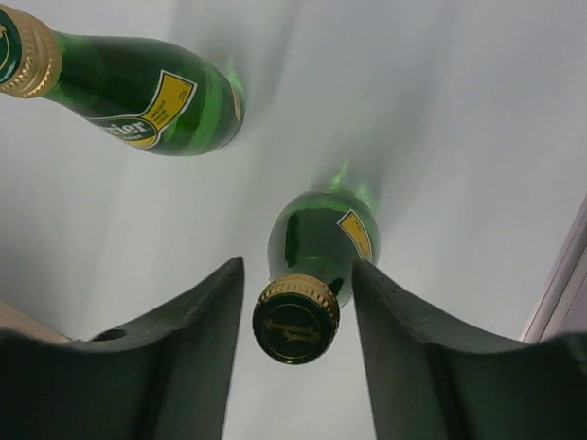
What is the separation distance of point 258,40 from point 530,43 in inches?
7.77

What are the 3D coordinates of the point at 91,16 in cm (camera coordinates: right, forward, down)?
(-16.6, 30.5, -16.7)

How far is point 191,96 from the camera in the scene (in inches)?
7.95

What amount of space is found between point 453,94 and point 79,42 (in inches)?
9.38

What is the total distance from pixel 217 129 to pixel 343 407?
255 millimetres

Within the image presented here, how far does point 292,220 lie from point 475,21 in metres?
0.205

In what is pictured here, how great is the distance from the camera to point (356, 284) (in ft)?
0.440

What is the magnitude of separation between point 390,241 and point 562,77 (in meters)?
0.168

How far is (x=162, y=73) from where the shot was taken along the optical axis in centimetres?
18.3

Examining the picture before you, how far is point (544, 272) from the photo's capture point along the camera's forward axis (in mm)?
279

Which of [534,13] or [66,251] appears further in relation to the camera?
[66,251]

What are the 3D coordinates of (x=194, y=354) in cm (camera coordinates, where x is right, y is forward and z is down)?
(-2.1, 7.9, 2.9)

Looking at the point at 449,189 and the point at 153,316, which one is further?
the point at 449,189

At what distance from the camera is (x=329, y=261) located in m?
0.152

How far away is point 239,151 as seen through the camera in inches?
11.91

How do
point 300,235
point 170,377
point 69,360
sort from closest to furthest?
1. point 69,360
2. point 170,377
3. point 300,235

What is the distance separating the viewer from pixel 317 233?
171 millimetres

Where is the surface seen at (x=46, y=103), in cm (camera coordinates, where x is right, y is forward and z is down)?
(-21.5, 32.4, -10.2)

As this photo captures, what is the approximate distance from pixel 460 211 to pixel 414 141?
0.065 m

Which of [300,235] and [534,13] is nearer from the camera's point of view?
[300,235]

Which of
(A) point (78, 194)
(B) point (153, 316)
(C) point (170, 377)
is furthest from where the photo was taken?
(A) point (78, 194)

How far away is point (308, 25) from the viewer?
279 mm

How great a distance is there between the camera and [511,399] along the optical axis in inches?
1.67
